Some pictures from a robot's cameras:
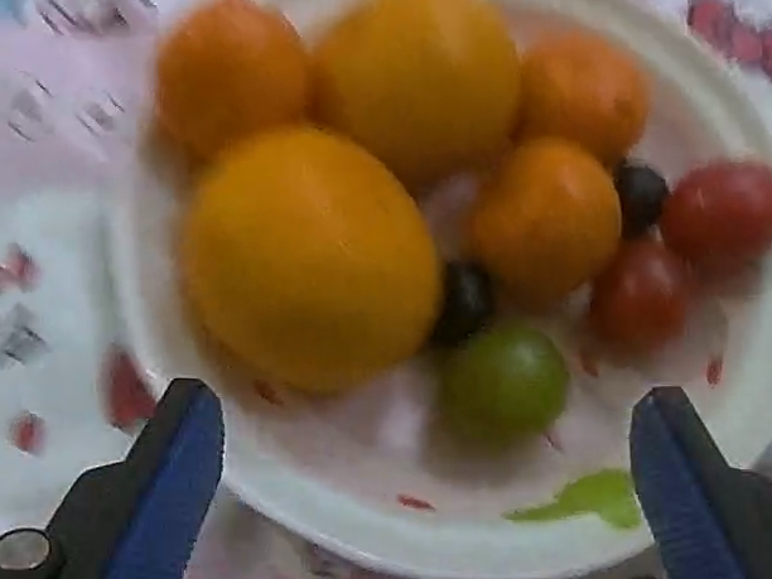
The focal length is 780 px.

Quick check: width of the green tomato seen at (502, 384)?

My estimate is 3.5 cm.

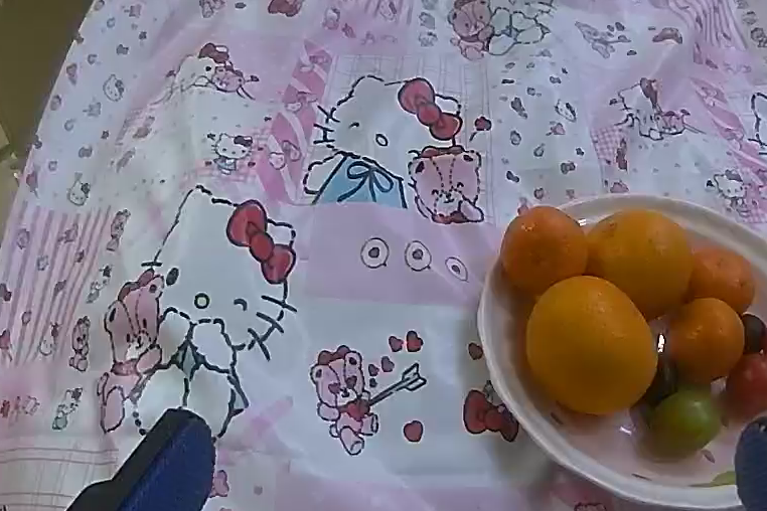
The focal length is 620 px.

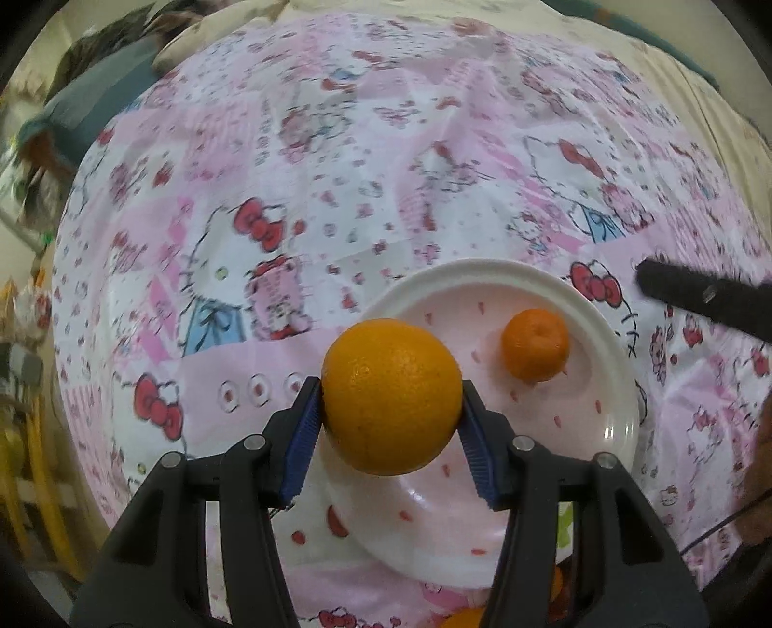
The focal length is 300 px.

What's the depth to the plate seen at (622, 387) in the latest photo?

Maybe 14.4 cm.

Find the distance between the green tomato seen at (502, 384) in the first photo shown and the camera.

18.8 cm or so.

